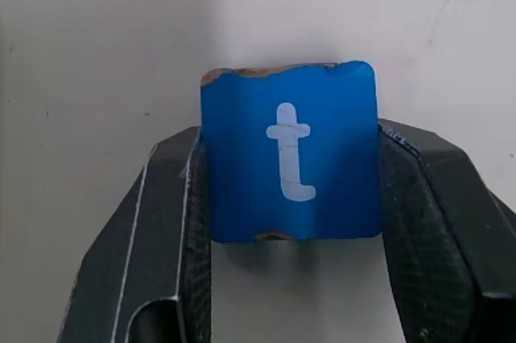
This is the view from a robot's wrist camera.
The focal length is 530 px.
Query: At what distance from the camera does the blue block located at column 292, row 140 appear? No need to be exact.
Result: about 9 centimetres
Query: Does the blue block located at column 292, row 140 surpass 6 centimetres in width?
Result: nope
